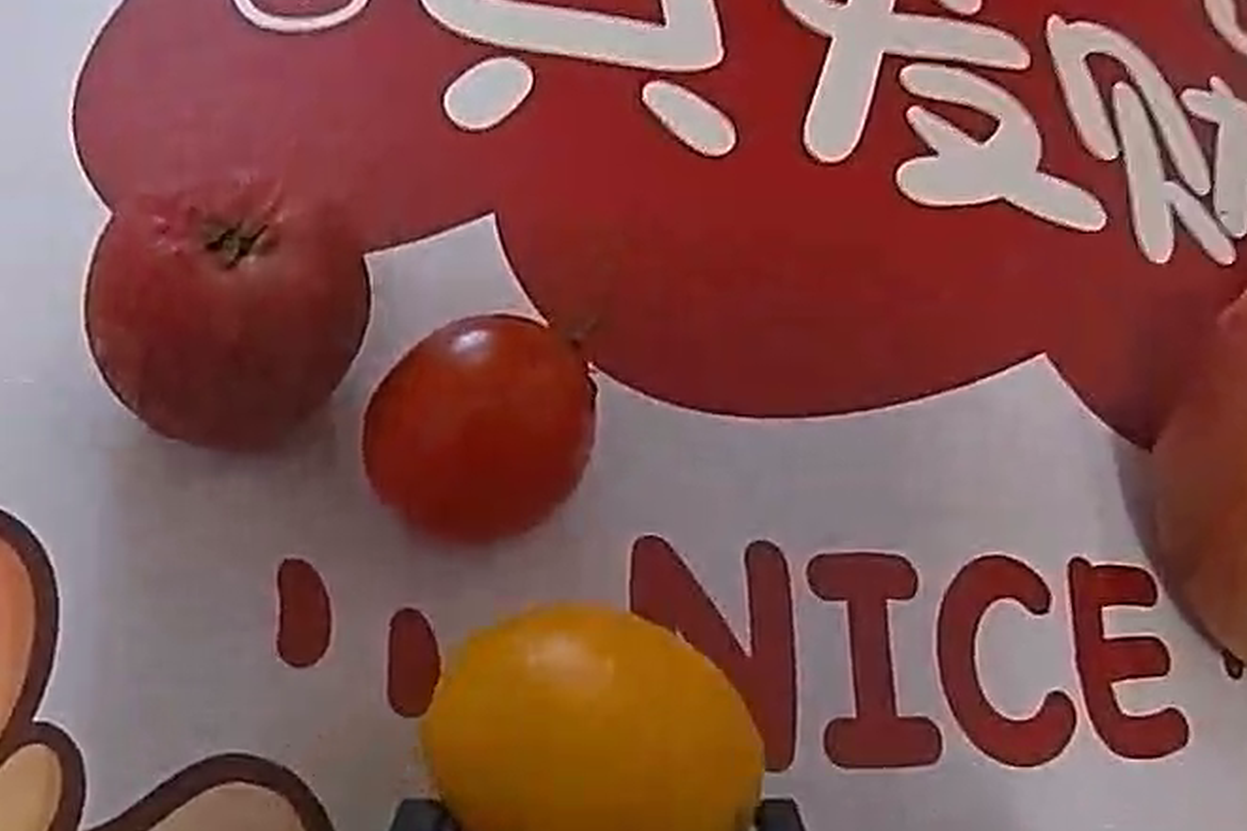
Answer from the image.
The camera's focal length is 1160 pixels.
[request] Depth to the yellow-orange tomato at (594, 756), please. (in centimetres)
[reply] 10.8 centimetres
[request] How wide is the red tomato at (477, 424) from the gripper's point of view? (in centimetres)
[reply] 2.8 centimetres
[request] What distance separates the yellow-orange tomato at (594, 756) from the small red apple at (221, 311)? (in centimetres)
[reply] 6.3 centimetres
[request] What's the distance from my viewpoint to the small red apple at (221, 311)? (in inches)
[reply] 4.8 inches
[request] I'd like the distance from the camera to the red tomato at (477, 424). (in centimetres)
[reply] 13.0 centimetres
